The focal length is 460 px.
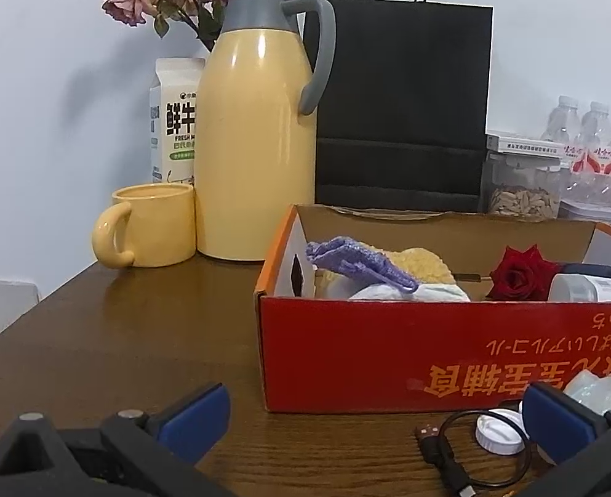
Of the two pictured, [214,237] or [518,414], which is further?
[214,237]

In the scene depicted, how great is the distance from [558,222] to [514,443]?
306 mm

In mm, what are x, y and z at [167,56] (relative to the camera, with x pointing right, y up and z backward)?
(-237, 316, -695)

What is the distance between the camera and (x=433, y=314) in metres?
0.216

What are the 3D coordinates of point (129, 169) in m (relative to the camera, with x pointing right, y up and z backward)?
(-0.310, 0.139, -0.755)

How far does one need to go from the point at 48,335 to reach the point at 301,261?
0.224 meters

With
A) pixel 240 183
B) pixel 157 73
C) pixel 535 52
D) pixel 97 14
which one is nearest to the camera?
pixel 240 183

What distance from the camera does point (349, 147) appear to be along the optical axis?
0.599 m

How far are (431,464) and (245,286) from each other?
0.265 metres

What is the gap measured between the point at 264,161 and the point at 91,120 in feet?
1.507

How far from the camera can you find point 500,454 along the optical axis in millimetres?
200

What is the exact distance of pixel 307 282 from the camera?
1.234ft

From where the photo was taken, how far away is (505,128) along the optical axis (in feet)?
2.198

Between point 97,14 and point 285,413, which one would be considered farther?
point 97,14

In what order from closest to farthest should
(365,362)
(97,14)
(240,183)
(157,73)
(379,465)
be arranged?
(379,465) < (365,362) < (240,183) < (157,73) < (97,14)

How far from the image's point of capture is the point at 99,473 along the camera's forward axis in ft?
0.286

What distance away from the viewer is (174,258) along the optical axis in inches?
19.16

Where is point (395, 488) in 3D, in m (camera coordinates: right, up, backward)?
(0.038, -0.109, -0.186)

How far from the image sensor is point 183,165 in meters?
0.562

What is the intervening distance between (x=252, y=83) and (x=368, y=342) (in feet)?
1.059

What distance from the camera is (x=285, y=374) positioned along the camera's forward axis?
23.3 cm

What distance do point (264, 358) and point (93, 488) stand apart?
6.69 inches
